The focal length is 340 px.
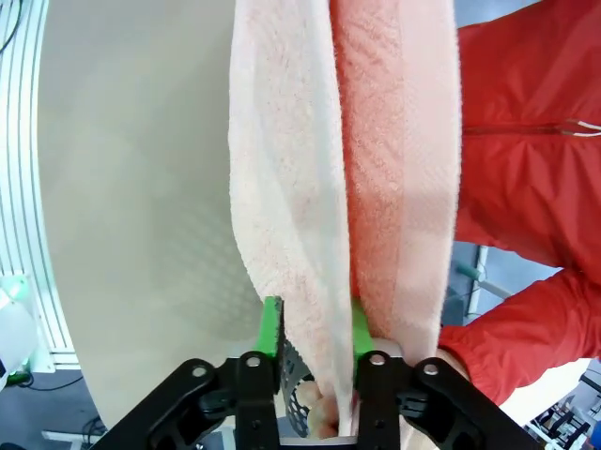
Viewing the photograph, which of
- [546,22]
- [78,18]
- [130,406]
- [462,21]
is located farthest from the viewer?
[462,21]

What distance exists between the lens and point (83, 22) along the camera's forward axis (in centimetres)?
36.4

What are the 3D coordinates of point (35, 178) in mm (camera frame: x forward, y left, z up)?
(514, 520, 104)

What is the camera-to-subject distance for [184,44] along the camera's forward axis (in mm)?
422

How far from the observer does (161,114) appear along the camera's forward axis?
17.29 inches

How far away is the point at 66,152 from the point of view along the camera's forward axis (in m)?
0.408

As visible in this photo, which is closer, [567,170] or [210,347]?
[567,170]

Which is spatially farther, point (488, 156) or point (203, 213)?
point (203, 213)

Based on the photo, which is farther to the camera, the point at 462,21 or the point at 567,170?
the point at 462,21

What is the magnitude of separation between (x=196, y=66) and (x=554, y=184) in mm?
497

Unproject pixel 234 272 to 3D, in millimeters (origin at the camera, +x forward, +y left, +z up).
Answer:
(526, 106, -64)

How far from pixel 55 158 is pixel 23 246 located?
0.276 metres

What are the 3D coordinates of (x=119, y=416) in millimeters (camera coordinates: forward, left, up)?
(526, 353, -360)

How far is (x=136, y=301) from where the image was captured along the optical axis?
490 millimetres

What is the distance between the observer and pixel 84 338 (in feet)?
1.558

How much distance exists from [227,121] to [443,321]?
4.042 ft

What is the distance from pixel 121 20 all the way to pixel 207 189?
0.982ft

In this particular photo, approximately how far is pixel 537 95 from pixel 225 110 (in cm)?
42.1

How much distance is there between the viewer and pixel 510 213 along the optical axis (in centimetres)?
39.8

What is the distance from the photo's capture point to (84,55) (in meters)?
0.379

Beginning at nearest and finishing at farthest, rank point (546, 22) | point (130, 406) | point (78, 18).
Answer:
point (546, 22), point (78, 18), point (130, 406)

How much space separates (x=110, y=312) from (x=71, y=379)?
4.478ft

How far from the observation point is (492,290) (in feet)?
6.031
